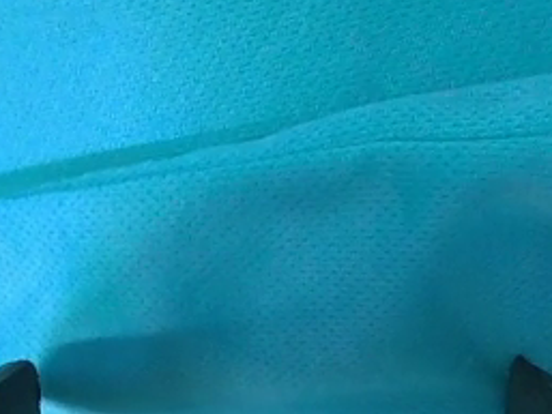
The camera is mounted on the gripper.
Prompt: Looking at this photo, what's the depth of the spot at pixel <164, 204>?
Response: ~14.6 centimeters

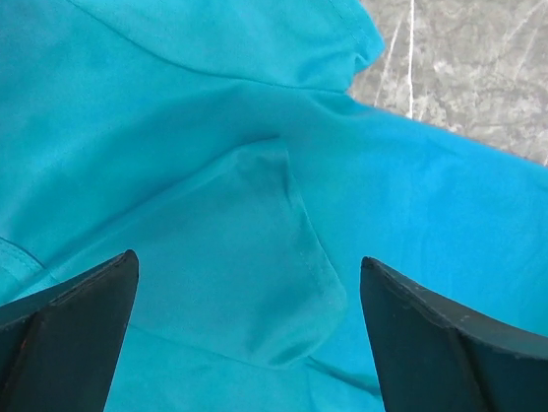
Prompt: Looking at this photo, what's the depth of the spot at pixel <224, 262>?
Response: ~23.9 centimeters

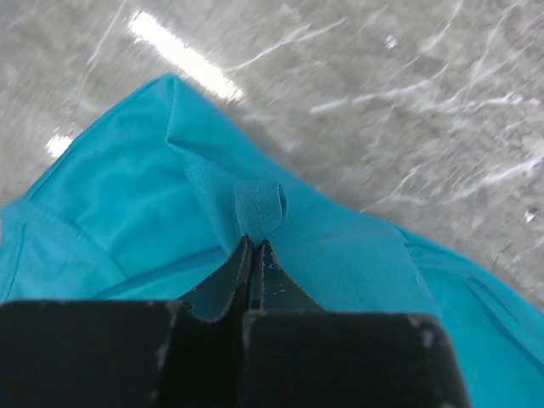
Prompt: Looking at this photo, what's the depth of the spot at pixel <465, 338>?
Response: ~26.6 centimeters

